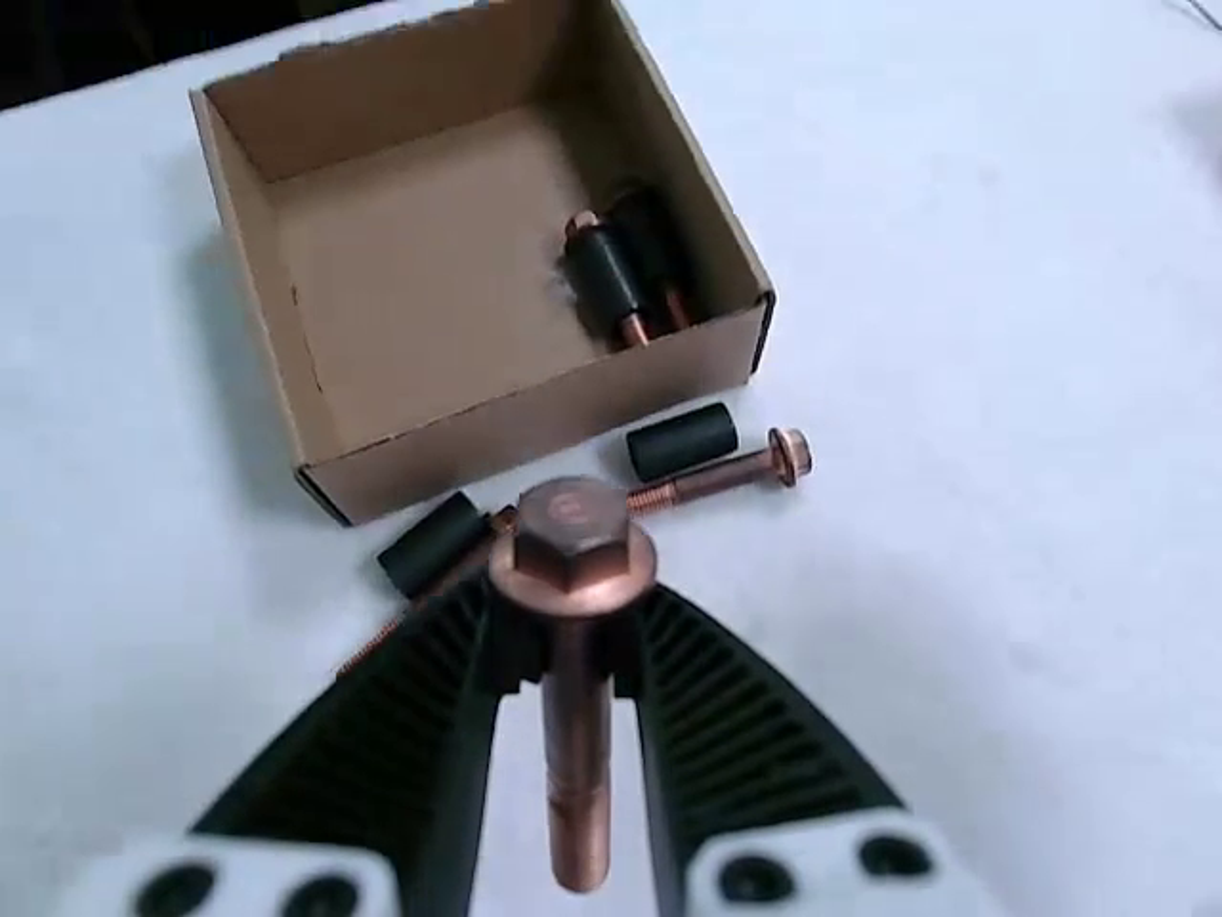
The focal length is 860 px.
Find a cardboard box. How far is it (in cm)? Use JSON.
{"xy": [308, 344], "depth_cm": 31.6}
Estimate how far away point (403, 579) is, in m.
0.268
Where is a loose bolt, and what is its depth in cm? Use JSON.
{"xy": [736, 472], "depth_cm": 28.2}
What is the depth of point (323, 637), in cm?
27.6
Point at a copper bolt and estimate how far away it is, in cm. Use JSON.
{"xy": [577, 767], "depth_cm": 13.7}
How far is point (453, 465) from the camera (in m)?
0.282
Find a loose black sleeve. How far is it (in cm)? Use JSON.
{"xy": [682, 436], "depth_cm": 28.2}
